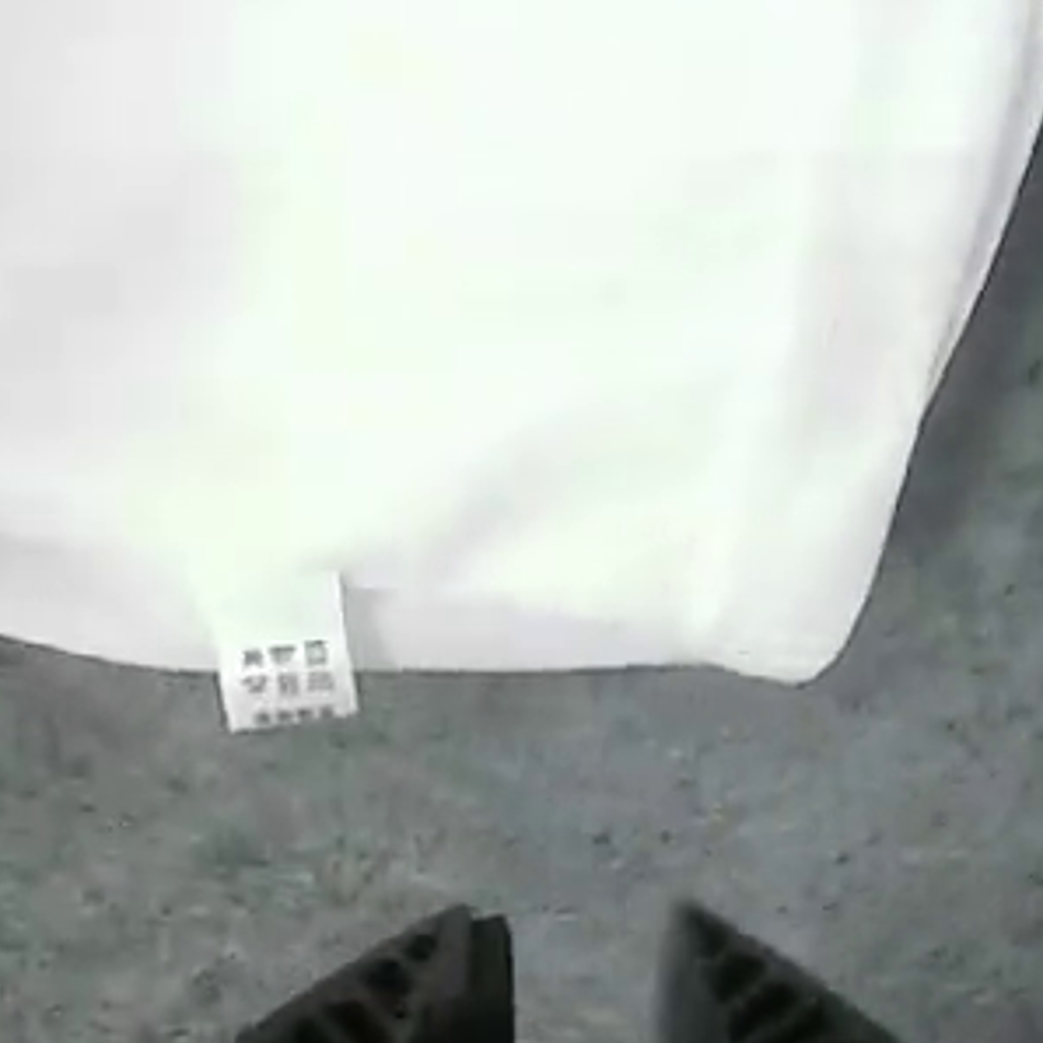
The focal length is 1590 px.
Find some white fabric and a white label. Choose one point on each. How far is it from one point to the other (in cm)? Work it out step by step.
White fabric: pixel (47, 285), depth ≈ 17.8 cm
White label: pixel (288, 670), depth ≈ 19.8 cm
Gap across the image ≈ 4.8 cm
Depth gap = 19.8 - 17.8 = 2.0 cm
Distance = sqrt(gap across the image^2 + depth gap^2) = sqrt(4.8^2 + 2.0^2) = 5.2 cm
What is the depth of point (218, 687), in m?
0.199
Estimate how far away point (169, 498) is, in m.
0.188
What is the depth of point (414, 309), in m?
0.178
